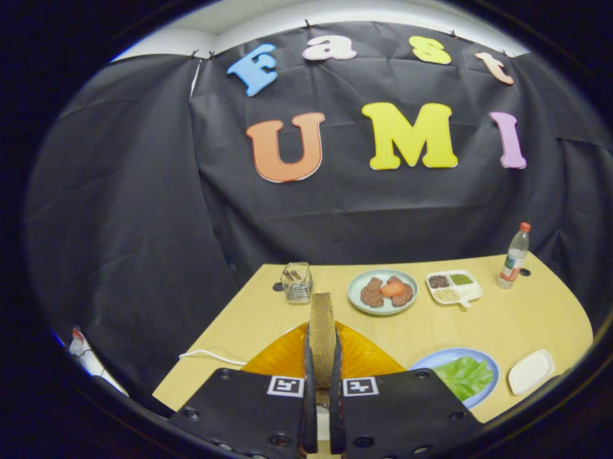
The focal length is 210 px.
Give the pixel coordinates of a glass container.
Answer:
[297, 283]

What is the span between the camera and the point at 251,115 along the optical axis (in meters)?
0.72

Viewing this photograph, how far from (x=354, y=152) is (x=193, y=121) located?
73.2 cm

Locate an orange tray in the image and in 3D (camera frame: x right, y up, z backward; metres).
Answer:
(364,357), at (0.028, -0.077, -0.084)

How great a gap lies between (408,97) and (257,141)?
2.081 feet

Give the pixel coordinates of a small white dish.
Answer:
[530, 371]

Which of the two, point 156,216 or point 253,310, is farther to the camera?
point 156,216

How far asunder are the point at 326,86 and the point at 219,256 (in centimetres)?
96.2

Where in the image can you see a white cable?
(211, 354)

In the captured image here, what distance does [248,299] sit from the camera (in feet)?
1.96

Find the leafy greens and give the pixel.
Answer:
[465, 377]

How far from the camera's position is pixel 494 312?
1.036ft

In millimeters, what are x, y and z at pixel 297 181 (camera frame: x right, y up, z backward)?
(-36, 211, -770)

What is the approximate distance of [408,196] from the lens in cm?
69.8

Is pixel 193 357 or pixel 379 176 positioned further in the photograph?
pixel 379 176

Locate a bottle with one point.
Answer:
[514, 256]

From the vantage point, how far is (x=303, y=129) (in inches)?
27.73

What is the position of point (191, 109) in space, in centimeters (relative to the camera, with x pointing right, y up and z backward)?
(-54.8, 62.5, -65.9)

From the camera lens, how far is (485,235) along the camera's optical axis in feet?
2.12

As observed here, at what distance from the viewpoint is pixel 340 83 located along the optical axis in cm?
59.7

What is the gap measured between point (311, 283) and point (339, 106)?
0.73 meters

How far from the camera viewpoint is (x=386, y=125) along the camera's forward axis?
627 mm

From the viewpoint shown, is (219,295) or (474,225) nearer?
(474,225)
